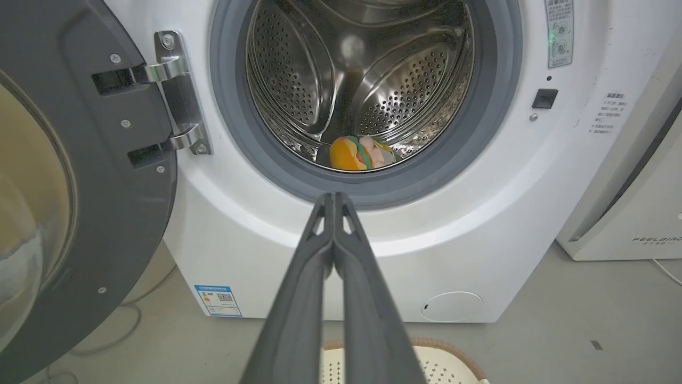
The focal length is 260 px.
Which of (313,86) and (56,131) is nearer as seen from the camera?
(56,131)

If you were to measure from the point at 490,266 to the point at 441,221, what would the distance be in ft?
0.41

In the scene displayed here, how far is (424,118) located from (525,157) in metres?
0.37

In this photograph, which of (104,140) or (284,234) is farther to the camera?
(284,234)

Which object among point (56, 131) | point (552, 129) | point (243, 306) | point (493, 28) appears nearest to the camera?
point (56, 131)

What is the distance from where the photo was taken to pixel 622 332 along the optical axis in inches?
20.78

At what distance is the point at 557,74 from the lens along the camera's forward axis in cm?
27.3

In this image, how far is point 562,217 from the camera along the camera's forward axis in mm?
359

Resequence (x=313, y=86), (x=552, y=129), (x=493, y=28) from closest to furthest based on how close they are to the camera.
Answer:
1. (x=493, y=28)
2. (x=552, y=129)
3. (x=313, y=86)

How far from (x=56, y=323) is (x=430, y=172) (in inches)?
18.45

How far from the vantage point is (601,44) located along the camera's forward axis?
9.45 inches

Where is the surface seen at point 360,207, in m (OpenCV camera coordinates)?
(0.034, 0.034, 0.389)

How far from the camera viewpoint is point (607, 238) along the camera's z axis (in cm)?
61.5

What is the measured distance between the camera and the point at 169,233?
40.1cm

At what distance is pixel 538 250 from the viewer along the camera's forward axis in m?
0.40

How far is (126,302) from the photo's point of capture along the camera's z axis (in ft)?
1.95

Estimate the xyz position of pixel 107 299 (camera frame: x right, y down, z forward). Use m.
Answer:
(-0.267, 0.132, 0.291)

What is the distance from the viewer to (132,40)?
0.24m

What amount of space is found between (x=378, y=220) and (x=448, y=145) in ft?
0.48

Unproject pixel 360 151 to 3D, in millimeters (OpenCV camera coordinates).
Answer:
(46, -70, 536)

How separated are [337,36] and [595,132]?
0.52 meters

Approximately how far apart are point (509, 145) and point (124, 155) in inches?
16.90

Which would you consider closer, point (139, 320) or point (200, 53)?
point (200, 53)
